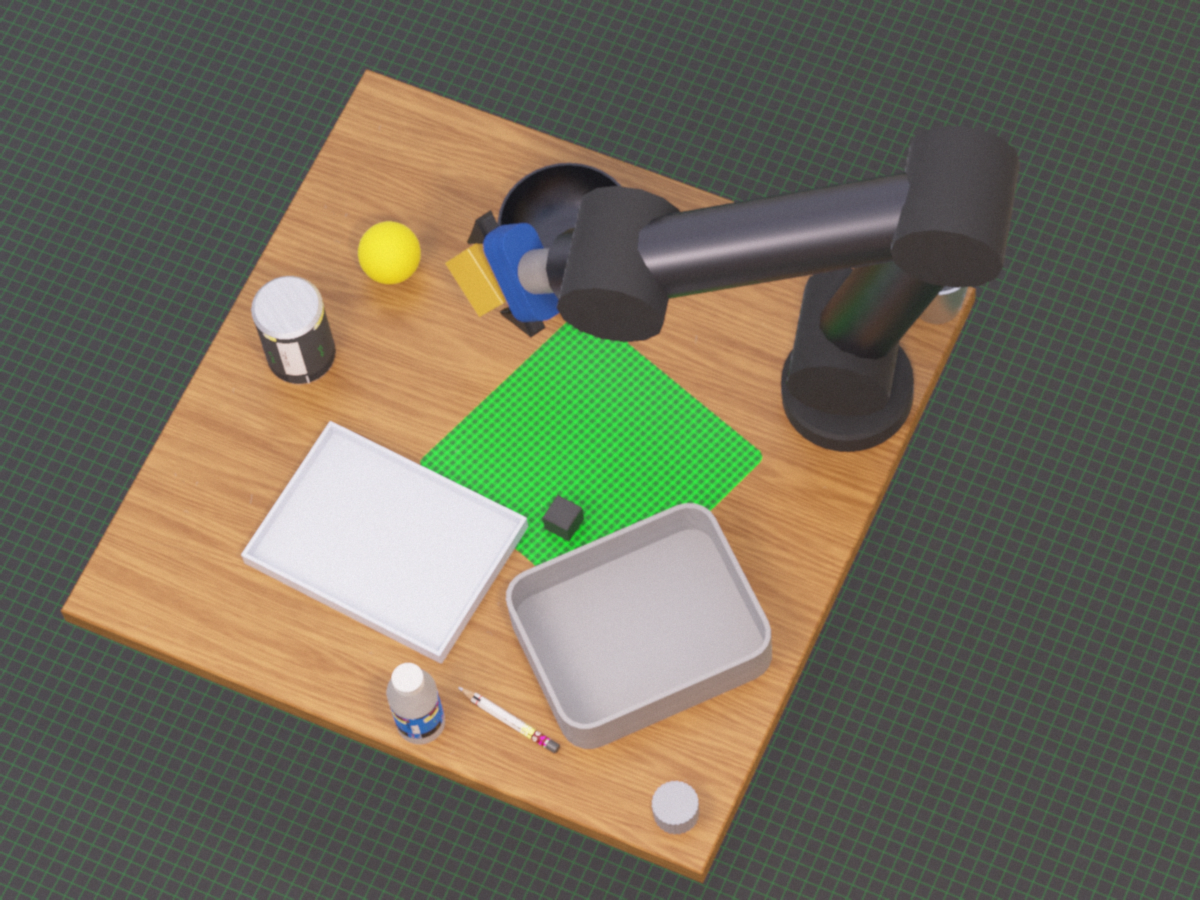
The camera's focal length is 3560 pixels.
The cap at <675, 807> and the bottle at <415, 704> sit about 0.27 metres from each other.
The camera sees the tray at <385, 541> at a depth of 3.67 metres.
The direct distance between the ball at <389, 252> and the tray at <385, 541> works out to 0.31 metres.
From the lens, the ball at <389, 252> is about 3.75 metres away.
